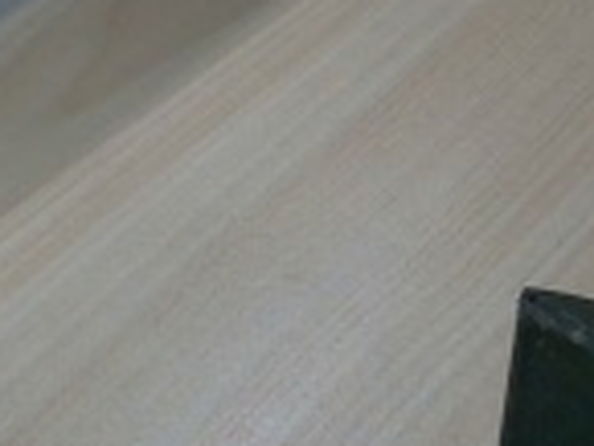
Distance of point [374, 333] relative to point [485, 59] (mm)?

Close to 75 millimetres.

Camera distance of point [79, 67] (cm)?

The depth is 21.1 centimetres.

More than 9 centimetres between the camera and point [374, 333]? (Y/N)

Y

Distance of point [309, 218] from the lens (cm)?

It's about 18.1 centimetres away.

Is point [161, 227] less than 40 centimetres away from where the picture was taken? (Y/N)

Y

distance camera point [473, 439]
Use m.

Close to 0.151 metres.

